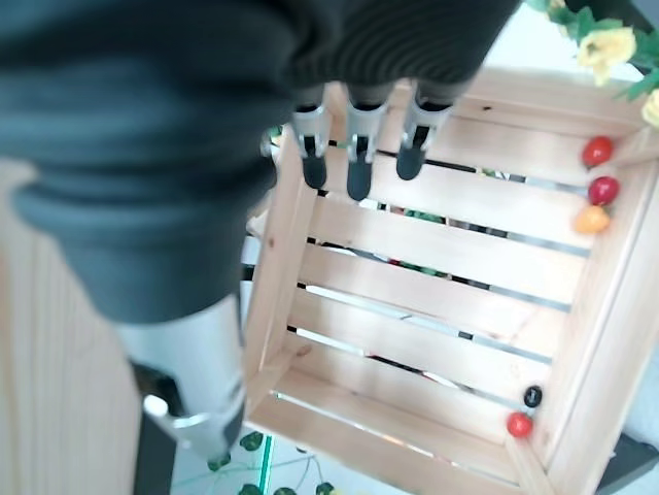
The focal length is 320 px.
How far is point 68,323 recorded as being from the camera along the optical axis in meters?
0.090

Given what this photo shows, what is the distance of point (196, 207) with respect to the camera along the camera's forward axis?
0.052 meters

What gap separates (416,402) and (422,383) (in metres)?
0.025

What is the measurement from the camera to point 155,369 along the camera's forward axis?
0.216 feet

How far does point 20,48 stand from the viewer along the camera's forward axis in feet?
0.127

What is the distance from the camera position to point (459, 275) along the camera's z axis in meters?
0.368

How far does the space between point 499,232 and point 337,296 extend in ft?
0.641

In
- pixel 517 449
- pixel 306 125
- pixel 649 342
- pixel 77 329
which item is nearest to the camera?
pixel 77 329

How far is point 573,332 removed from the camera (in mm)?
323

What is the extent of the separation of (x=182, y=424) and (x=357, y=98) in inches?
5.23

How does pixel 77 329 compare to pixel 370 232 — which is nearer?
pixel 77 329

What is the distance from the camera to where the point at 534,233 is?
342 millimetres

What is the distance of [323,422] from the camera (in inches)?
13.74

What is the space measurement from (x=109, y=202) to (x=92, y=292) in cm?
2.0

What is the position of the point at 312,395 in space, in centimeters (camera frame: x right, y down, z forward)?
(-0.1, 15.5, 38.8)

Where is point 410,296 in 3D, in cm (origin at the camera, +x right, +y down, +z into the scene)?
(11.5, 3.8, 38.6)

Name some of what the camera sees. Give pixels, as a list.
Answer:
- lowest slatted wooden crate (432, 341)

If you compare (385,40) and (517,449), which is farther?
(517,449)
